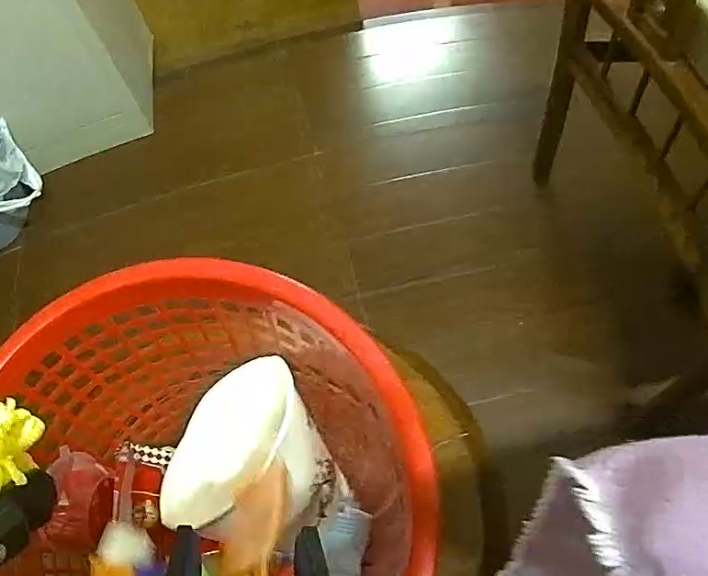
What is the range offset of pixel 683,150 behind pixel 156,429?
Around 25.0 cm.
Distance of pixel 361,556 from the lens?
Around 25.9 cm.
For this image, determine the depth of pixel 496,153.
Around 98.5 cm.
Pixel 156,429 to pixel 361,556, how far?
Around 13.3 cm.
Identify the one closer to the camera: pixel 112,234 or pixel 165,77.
Pixel 112,234.
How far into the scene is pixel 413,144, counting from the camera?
Around 100.8 cm.
